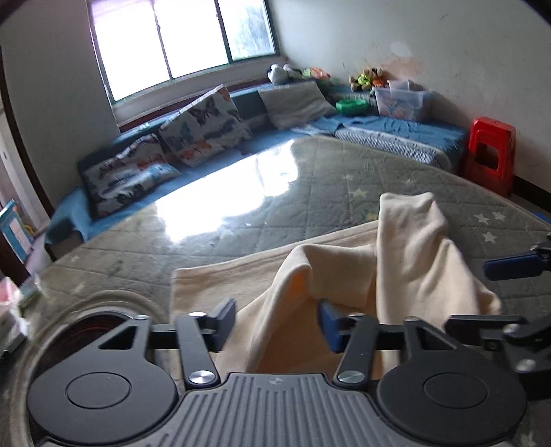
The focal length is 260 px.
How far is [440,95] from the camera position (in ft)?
4.55

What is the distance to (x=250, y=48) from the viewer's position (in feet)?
7.66

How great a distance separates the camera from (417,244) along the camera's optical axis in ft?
0.71

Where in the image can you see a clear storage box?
[400, 100]

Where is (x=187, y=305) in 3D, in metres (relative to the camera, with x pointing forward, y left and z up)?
(0.239, 0.089, -0.065)

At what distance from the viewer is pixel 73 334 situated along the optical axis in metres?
0.23

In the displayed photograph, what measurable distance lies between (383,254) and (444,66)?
1987 mm

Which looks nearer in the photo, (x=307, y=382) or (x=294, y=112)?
(x=307, y=382)

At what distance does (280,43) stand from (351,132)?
1.94 metres

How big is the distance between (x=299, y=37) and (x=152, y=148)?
203.5 cm

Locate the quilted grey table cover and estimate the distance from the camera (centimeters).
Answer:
(240, 219), 34.6 centimeters

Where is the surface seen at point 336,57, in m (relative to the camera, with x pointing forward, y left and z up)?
(1.971, -0.594, 1.820)

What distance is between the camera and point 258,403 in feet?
0.17

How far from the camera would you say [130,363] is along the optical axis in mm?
60

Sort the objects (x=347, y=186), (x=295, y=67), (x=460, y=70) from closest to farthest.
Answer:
(x=347, y=186)
(x=460, y=70)
(x=295, y=67)

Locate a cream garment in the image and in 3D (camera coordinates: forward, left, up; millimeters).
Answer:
[310, 274], at (169, -23, -23)

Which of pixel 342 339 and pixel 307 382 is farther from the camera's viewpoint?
pixel 342 339

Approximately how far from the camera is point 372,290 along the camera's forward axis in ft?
0.63

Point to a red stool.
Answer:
(491, 155)

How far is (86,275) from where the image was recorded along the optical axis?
1.037ft

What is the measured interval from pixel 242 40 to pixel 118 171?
2129 mm
